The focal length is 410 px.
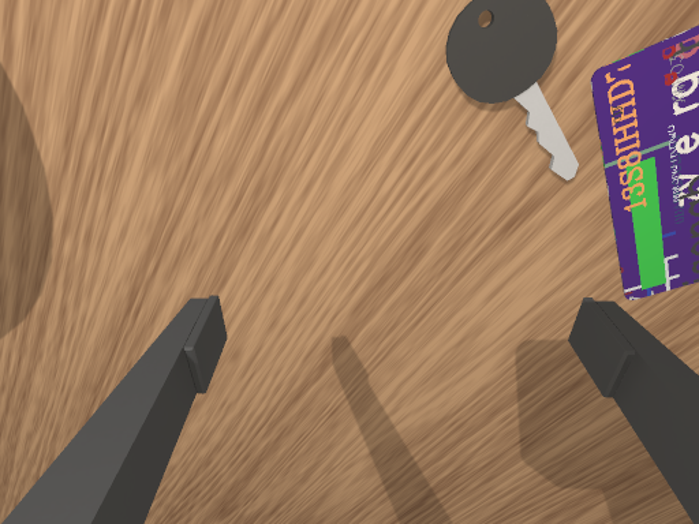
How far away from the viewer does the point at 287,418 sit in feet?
0.662

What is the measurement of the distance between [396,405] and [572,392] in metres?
0.077

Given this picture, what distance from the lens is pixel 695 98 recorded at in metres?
0.115

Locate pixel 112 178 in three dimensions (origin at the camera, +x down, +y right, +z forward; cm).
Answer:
(-2.8, -8.0, 13.9)

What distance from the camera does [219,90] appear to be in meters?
0.122

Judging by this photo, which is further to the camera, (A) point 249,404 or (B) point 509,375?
(A) point 249,404

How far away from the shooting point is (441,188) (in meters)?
0.134

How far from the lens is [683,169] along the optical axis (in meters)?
0.126

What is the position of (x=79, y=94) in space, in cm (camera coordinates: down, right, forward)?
(-5.1, -8.2, 12.5)

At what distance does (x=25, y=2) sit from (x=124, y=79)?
0.029 meters

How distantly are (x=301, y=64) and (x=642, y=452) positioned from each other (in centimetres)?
23.1

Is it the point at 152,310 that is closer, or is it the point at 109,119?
the point at 109,119

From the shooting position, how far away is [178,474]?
23.4cm

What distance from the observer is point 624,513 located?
230 millimetres

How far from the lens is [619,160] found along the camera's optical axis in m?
0.125

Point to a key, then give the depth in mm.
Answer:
[511, 64], 111 mm

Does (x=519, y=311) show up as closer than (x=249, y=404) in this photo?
Yes

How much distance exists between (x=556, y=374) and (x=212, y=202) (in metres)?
0.155
